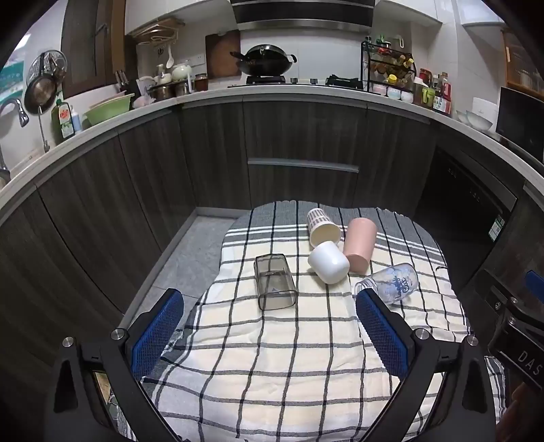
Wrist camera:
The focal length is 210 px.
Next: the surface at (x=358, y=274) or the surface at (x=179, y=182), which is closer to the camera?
the surface at (x=358, y=274)
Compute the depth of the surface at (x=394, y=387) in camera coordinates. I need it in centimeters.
22.0 cm
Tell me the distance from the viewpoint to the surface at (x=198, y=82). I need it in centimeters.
115.2 cm
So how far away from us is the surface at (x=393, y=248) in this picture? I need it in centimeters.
46.8 cm
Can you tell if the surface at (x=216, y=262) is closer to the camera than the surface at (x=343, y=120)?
no
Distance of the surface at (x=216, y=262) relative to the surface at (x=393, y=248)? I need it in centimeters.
88.9 cm
